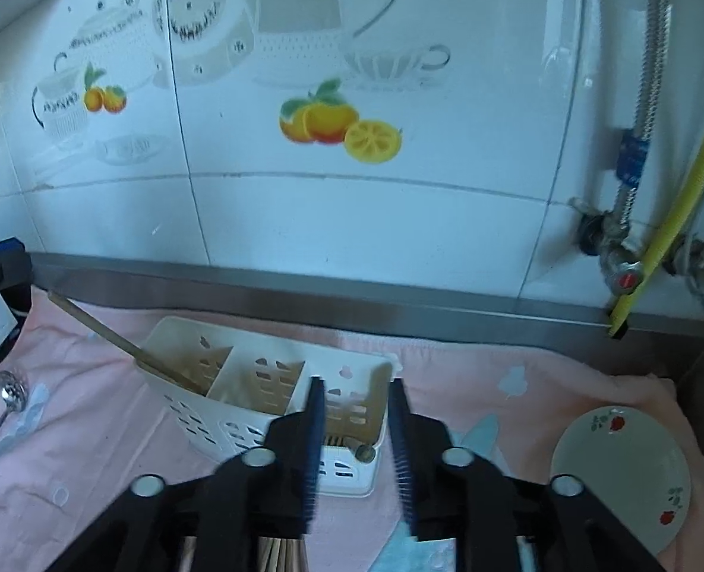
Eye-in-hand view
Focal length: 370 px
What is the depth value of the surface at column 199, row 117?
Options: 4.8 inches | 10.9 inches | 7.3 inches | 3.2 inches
10.9 inches
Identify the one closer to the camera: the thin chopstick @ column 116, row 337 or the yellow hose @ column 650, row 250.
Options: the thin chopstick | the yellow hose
the thin chopstick
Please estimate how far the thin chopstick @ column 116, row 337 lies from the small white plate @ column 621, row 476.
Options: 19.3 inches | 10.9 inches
19.3 inches
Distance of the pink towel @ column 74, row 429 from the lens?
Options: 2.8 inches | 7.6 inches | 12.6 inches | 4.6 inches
12.6 inches
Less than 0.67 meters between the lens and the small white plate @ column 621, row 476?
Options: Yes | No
Yes
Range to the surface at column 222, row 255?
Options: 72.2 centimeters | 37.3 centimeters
37.3 centimeters
